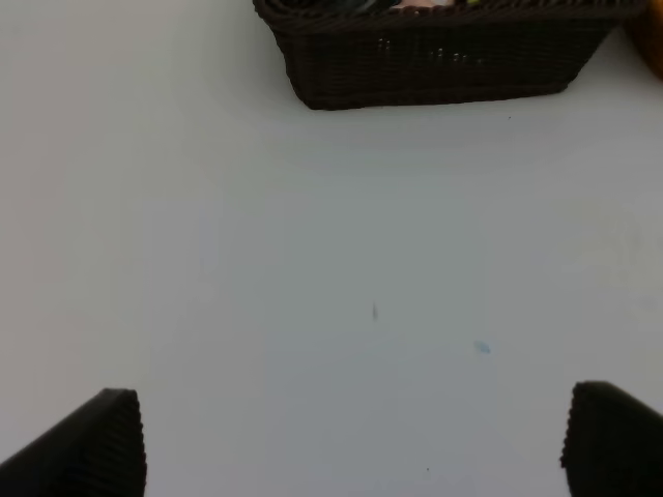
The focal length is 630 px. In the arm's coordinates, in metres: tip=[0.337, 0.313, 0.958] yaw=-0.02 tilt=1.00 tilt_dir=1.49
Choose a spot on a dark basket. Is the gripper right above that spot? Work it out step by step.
Dark basket: at (435, 63)
Where the gripper would land: below the image
Offset right in the image ≈ 0.094 m
Offset up in the image ≈ 0.348 m
Image right, in the arm's axes = (cos(yaw), sin(yaw)) = (cos(-0.02), sin(-0.02)) = (1.000, -0.020)
Image up, in the arm's axes = (-sin(yaw), cos(yaw)) = (0.020, 1.000)
Move = offset right × image right + offset up × image up = 0.094 × (1.000, -0.020) + 0.348 × (0.020, 1.000) = (0.101, 0.346) m
New position = tip + move = (0.337, 0.313) + (0.101, 0.346) = (0.438, 0.659) m
Length of the move = √(0.101² + 0.346²) = 0.360 m
Lined up (within 0.02 m)? 0.360 ≥ 0.02, so no
